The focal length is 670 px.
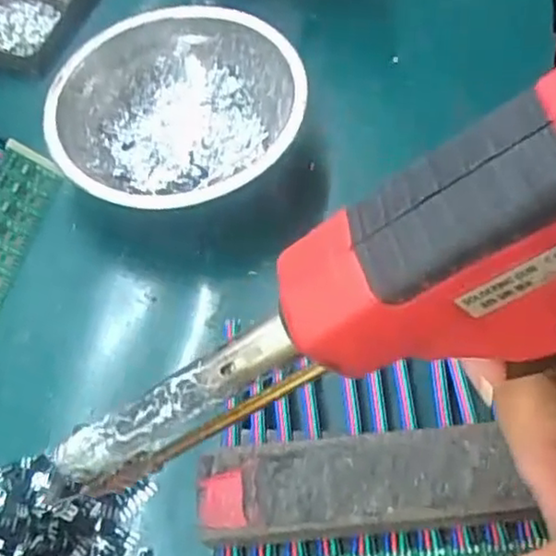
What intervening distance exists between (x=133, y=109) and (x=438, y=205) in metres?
0.28

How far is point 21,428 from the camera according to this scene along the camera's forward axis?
28.8 centimetres

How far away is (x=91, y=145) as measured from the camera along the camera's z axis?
34.8cm

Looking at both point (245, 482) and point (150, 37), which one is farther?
point (150, 37)

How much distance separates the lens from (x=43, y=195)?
34.6 centimetres

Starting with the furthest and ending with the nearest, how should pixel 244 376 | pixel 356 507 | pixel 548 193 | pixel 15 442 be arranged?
pixel 15 442, pixel 356 507, pixel 244 376, pixel 548 193

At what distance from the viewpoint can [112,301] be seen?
31.6cm

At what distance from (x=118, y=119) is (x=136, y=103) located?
1.5 cm

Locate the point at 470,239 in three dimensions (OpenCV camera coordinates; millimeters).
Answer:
(35, -7, 123)

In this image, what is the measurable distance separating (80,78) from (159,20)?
5.1 cm

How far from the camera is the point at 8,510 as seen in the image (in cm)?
26.6

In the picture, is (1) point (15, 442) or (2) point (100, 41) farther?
(2) point (100, 41)

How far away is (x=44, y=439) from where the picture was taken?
11.19 inches

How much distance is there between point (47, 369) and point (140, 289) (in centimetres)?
5.6

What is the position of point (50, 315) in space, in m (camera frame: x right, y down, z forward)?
(-0.106, 0.018, 0.312)

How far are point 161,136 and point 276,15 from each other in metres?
0.11

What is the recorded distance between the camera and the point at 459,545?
0.24 m

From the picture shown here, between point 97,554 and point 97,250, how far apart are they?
0.14 m

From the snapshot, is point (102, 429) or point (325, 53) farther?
point (325, 53)

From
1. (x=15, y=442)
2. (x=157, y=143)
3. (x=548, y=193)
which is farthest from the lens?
(x=157, y=143)

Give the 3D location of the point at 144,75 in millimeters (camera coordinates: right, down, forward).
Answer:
(-74, -112, 369)

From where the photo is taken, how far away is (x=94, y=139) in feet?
1.15

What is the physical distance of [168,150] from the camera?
1.102 feet
